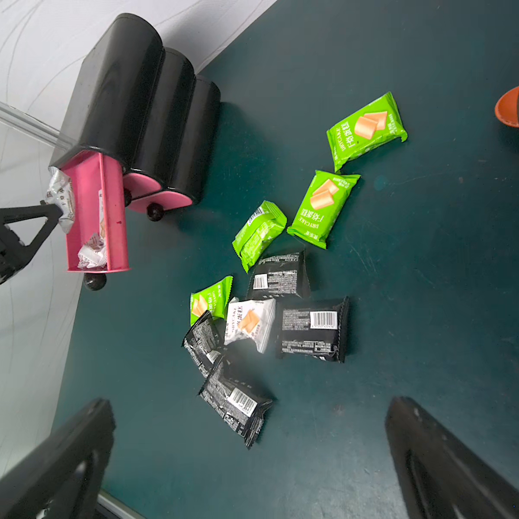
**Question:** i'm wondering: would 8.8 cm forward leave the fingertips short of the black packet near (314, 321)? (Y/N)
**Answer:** Y

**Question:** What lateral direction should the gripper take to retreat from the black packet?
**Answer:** left

